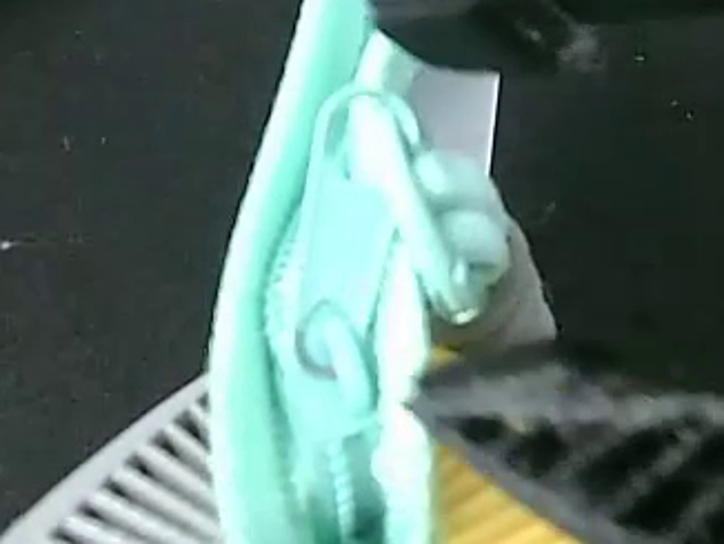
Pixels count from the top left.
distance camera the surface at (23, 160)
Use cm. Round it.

39 cm

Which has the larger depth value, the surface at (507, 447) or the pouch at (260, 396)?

the pouch at (260, 396)

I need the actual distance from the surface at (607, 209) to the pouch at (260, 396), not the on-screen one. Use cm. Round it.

26 cm

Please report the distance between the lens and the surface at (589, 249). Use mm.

331 mm

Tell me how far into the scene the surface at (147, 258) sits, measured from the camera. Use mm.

357 mm

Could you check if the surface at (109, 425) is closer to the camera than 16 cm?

nope

